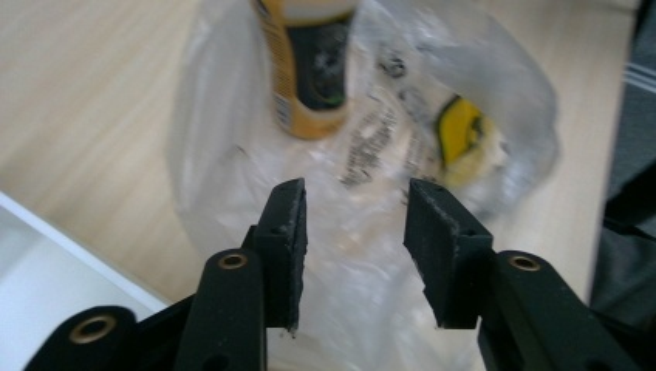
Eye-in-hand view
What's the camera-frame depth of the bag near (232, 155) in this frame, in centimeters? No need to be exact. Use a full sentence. From the viewpoint of this photo, the bag near (232, 155) is 26 cm away.
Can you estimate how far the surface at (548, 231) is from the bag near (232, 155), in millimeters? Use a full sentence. The distance of the bag near (232, 155) from the surface at (548, 231) is about 242 mm.
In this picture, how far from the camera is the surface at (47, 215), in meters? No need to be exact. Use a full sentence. From the viewpoint of this photo, the surface at (47, 215) is 0.24 m away.
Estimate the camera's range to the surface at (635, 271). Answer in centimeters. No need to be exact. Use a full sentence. The camera is separated from the surface at (635, 271) by 34 cm.
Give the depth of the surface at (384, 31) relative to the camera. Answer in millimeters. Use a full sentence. The estimated depth of the surface at (384, 31) from the camera is 259 mm.
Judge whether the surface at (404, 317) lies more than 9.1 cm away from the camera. Yep.
